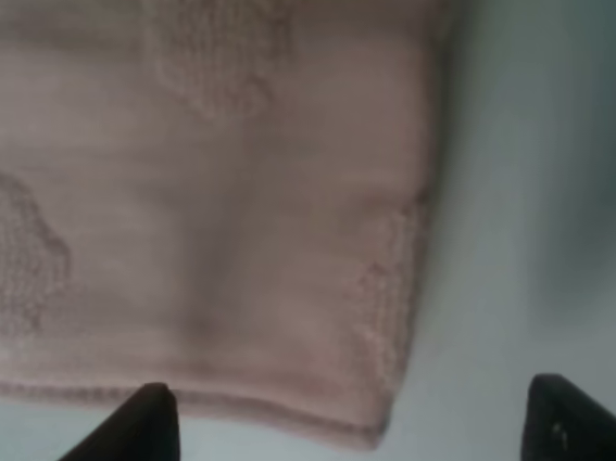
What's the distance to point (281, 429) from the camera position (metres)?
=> 0.148
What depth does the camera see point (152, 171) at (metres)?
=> 0.135
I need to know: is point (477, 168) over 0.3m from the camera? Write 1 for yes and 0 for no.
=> 0
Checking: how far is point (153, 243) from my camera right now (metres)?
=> 0.140
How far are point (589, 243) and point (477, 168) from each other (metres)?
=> 0.026
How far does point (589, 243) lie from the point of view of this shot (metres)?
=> 0.127
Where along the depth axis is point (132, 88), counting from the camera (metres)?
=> 0.129
